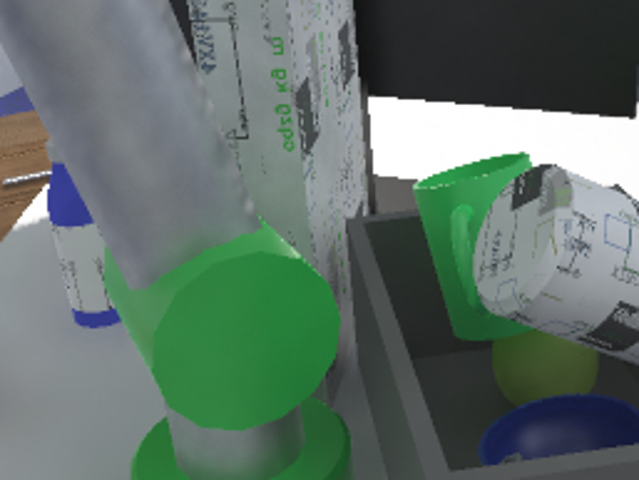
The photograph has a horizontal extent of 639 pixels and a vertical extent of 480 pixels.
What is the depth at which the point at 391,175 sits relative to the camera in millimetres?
1078

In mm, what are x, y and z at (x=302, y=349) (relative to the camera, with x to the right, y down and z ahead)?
(-9, 59, 523)

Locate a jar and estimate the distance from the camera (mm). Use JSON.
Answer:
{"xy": [610, 272], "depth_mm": 474}

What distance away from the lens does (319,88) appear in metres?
0.644

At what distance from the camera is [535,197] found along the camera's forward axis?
493 millimetres

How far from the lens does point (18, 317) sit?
85.8 cm

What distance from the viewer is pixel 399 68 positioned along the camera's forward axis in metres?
0.891

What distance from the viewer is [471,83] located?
0.860m

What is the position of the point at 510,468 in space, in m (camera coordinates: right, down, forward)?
(0.085, 0.102, 0.426)

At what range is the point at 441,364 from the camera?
72.0 cm

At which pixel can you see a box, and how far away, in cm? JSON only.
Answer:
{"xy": [289, 95], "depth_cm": 58.1}

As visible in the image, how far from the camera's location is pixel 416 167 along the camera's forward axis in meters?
1.091
